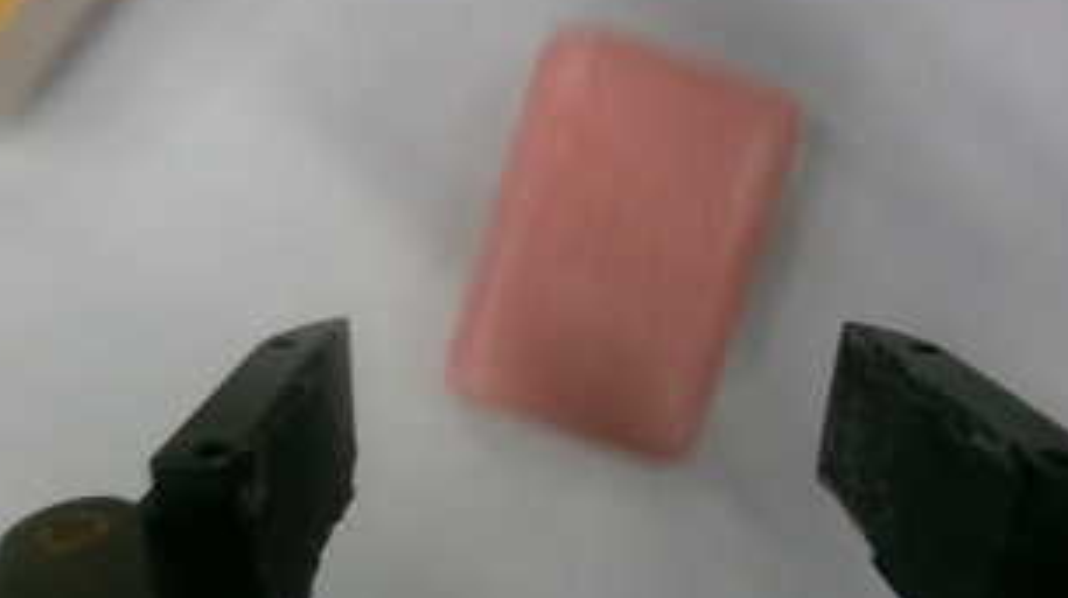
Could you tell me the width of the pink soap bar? 5.1 cm
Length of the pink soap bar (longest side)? 7.3 cm
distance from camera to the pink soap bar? 14.4 cm
